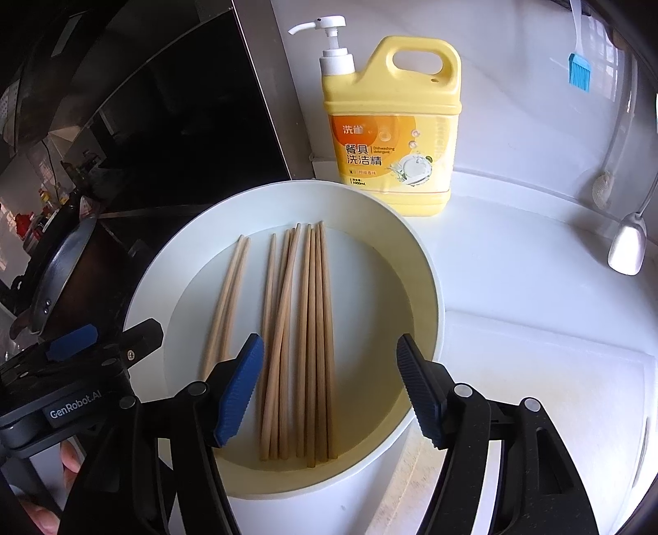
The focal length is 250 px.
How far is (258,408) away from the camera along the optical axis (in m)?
0.187

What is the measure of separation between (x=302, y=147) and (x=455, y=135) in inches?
8.37

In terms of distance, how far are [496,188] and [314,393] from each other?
345 millimetres

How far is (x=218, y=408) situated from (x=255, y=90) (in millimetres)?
289

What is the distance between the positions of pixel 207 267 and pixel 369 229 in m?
0.196

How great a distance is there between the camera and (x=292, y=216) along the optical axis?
286 millimetres

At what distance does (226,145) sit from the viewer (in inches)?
11.13

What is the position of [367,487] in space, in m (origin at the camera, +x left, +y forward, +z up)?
(-0.030, 0.152, -0.167)

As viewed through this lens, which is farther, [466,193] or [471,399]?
[466,193]

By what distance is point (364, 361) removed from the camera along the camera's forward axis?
197mm

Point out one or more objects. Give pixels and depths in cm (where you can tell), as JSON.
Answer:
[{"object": "round white plate", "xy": [428, 288], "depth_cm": 17.2}, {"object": "blue brush", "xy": [578, 76]}, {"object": "yellow dish-soap pump bottle", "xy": [391, 124], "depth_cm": 20.3}, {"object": "white cutting board", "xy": [555, 391]}, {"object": "ladle", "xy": [627, 247]}]

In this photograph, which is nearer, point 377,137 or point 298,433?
point 298,433

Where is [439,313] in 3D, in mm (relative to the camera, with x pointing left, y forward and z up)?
(-68, 148, -20)

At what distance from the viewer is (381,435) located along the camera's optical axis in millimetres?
131

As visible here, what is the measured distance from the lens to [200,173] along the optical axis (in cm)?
33.6

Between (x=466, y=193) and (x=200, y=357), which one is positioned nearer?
(x=200, y=357)

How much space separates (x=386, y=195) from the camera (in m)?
0.280

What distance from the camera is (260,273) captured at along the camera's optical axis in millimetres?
265
